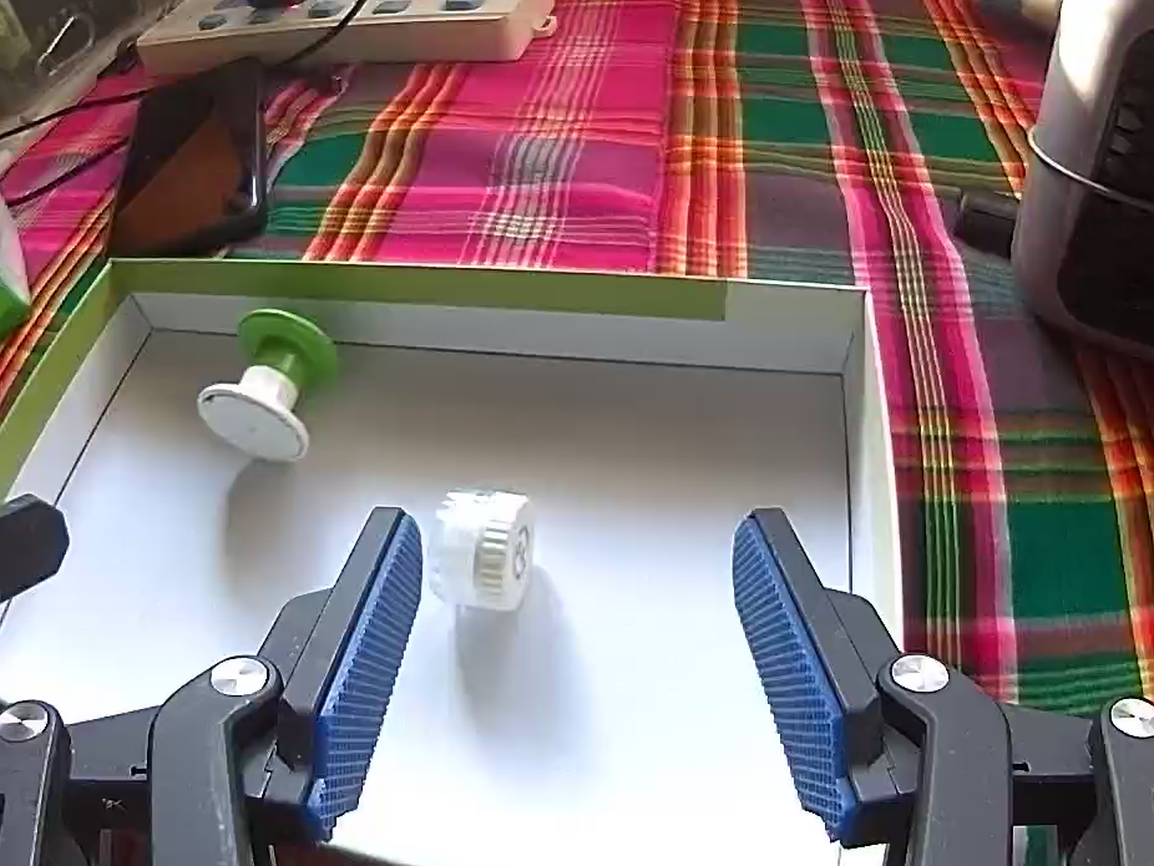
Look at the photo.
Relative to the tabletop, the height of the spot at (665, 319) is 0.022 m.
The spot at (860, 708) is 0.093 m above the tabletop.
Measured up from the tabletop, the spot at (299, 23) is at 0.023 m.
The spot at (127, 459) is 0.000 m above the tabletop.
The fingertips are 0.053 m off the tabletop.
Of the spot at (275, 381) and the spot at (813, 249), the spot at (275, 381) is higher.
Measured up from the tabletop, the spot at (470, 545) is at 0.022 m.
